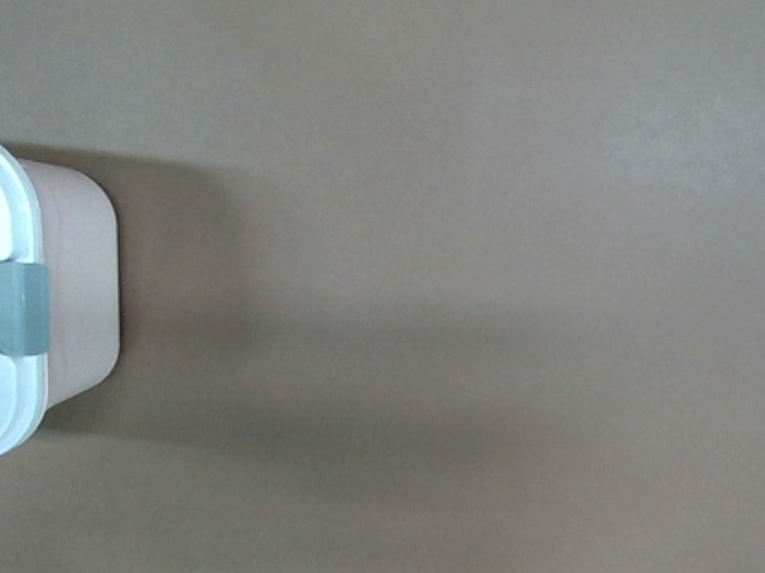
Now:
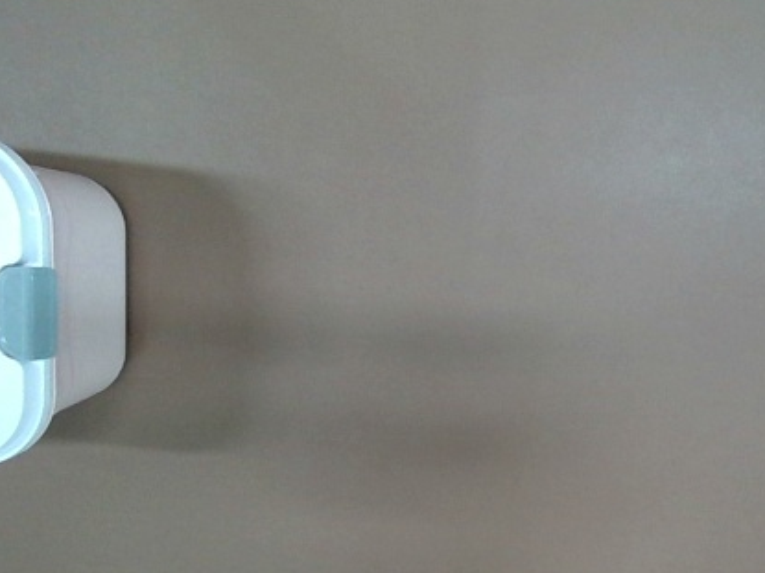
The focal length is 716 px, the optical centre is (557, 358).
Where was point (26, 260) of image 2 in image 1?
[17, 256]
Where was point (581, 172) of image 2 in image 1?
[574, 159]
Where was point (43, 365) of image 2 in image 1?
[35, 361]
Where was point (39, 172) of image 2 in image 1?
[28, 166]
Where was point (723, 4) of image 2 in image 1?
out of view
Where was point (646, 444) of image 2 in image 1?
[642, 433]
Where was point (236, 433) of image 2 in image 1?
[232, 427]
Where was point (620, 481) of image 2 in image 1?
[617, 470]
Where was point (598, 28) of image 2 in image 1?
[589, 14]
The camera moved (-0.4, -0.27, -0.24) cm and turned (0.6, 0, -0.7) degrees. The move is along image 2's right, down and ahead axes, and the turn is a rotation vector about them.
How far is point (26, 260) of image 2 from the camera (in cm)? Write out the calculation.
Match in image 1: (17, 256)
Lens distortion: small
Without the rotation = (17, 256) rotated by (-0.6, 0, 0.7) degrees = (19, 257)
Disparity in x = 19 − 26 = -7 px, too small to triangulate
Depth ≈ 49.0 cm
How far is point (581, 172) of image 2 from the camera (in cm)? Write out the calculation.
Match in image 1: (574, 159)
Lens distortion: small
Without the rotation = (574, 159) rotated by (-0.6, 0, 0.7) degrees = (576, 167)
Disparity in x = 576 − 581 = -5 px, too small to triangulate
Depth ≈ 61.0 cm
